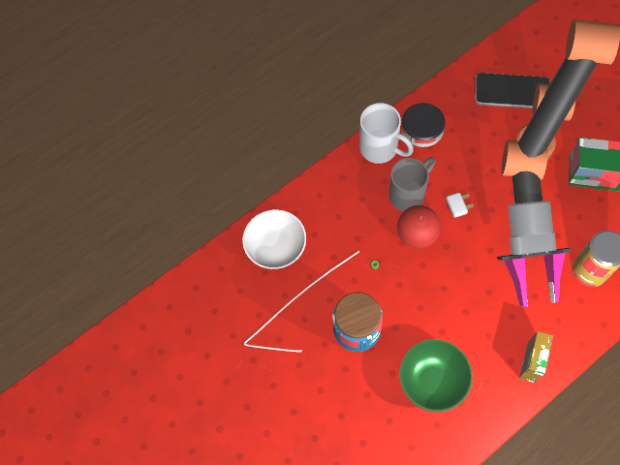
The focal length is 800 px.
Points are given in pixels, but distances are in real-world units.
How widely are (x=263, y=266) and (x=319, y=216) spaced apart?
6.01 inches

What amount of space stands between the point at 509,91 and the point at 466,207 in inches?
10.92

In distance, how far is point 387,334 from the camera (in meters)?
1.44

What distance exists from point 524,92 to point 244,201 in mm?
1181

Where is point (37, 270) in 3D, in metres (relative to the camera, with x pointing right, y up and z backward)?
(-0.848, -0.119, -2.517)

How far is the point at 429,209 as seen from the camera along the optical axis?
1.45m

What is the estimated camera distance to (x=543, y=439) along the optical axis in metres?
2.25

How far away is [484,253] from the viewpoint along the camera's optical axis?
1.49 m

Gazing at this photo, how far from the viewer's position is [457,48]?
9.043 feet

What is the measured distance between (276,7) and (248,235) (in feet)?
5.18

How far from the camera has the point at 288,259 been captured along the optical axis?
1488 mm

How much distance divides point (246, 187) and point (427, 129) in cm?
113.2

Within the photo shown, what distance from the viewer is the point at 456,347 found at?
53.97 inches

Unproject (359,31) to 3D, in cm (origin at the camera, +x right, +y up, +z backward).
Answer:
(17.5, 70.6, -280.0)

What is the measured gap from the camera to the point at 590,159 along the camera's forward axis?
146.2 cm

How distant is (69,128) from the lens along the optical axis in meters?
2.70

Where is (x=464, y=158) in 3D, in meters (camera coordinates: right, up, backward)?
(0.304, 0.146, -1.561)
